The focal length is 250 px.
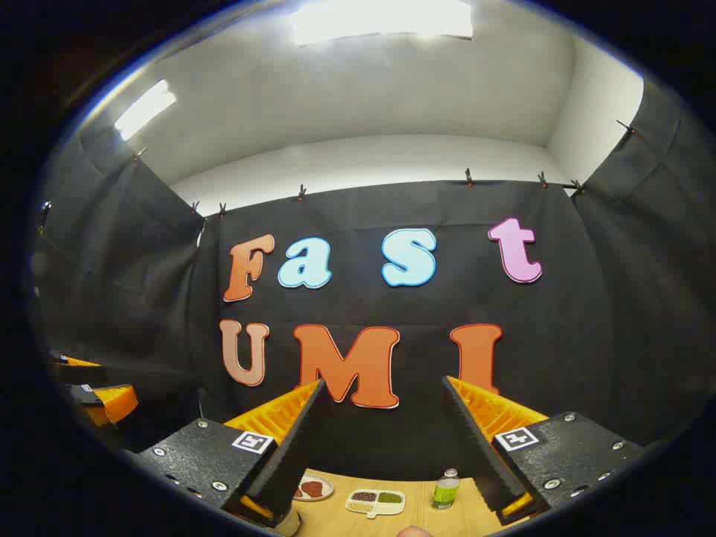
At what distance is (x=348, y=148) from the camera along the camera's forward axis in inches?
70.16

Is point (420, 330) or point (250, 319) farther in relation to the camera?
point (250, 319)

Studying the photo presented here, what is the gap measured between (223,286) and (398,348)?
0.68 meters

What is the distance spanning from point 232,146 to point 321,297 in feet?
6.98

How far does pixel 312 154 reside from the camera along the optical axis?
1818 millimetres

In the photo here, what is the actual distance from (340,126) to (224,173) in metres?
1.26

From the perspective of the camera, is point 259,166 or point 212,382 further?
point 259,166

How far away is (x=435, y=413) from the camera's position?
1.852 ft

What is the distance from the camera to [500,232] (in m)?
0.72

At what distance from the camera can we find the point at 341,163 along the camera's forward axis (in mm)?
1719

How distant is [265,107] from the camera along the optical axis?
1.43m

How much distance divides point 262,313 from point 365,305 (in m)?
0.37

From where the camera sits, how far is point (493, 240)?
2.364 feet

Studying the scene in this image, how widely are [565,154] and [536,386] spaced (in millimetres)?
2247

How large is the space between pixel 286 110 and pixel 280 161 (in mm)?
542

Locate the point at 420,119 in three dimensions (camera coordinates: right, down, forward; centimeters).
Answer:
(50.6, -151.5, 167.6)

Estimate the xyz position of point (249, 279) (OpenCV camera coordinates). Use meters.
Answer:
(-0.394, 0.042, 0.797)

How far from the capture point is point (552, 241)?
2.127 feet

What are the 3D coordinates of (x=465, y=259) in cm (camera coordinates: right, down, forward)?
(34.9, -3.3, 72.2)

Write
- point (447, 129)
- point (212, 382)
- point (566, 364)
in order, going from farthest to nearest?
point (447, 129) > point (212, 382) > point (566, 364)

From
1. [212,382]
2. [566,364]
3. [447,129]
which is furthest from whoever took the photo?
[447,129]

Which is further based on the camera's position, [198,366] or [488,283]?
[198,366]

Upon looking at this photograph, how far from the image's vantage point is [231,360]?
0.76 m
